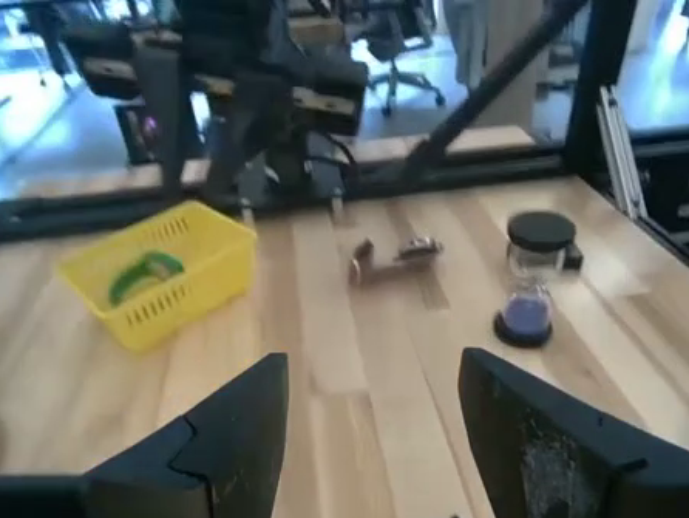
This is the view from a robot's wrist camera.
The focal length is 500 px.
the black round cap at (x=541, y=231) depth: 34.8 cm.
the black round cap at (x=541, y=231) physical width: 4.5 cm.
